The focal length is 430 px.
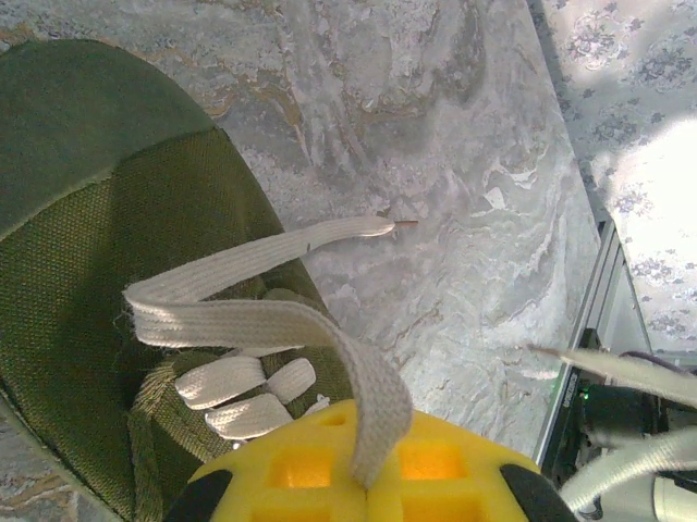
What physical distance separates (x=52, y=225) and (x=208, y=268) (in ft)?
0.13

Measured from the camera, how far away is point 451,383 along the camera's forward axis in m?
0.29

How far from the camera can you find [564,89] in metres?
0.56

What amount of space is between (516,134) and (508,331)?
7.50 inches

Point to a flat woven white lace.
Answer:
(261, 321)

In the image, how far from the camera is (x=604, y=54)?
1.701 feet

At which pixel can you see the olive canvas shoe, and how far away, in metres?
[98, 250], 0.115 metres

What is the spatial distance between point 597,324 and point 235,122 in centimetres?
51.4

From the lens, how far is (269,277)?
0.15 meters

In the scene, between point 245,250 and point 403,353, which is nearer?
point 245,250

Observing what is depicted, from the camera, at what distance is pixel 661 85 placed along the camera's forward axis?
506mm

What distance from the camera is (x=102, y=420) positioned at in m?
0.11

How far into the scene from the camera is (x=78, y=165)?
0.372 ft

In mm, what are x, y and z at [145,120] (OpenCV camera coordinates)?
(-63, -43, 127)

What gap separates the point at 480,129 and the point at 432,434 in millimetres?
332

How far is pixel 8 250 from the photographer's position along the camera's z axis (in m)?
0.10

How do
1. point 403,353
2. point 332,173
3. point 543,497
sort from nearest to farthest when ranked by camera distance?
1. point 543,497
2. point 332,173
3. point 403,353

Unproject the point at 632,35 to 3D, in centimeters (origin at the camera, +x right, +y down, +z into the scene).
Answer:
(32.5, -26.5, 49.3)

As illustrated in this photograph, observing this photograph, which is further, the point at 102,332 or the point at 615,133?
the point at 615,133
